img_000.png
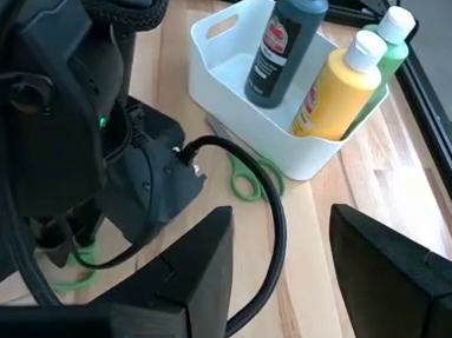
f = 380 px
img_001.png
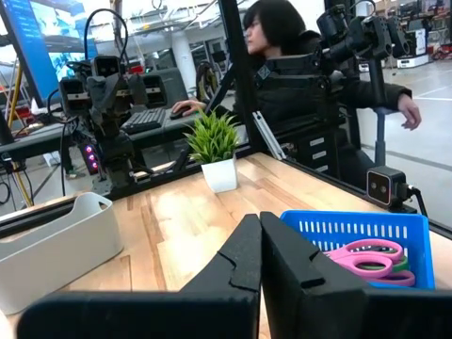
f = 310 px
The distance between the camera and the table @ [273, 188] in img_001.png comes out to 0.593 meters.
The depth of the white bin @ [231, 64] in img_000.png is 0.485 meters.
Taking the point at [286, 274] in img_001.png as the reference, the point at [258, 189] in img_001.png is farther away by 0.536 meters.
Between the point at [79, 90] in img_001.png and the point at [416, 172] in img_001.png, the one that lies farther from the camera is the point at [416, 172] in img_001.png.
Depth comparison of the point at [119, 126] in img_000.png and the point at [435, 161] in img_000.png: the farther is the point at [435, 161] in img_000.png.
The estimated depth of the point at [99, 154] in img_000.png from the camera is 0.139 meters.
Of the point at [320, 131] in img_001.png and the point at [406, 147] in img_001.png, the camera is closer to the point at [320, 131] in img_001.png.
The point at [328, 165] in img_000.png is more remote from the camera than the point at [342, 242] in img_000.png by 0.337 meters.
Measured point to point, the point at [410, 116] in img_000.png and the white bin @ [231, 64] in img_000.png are 0.264 meters apart.
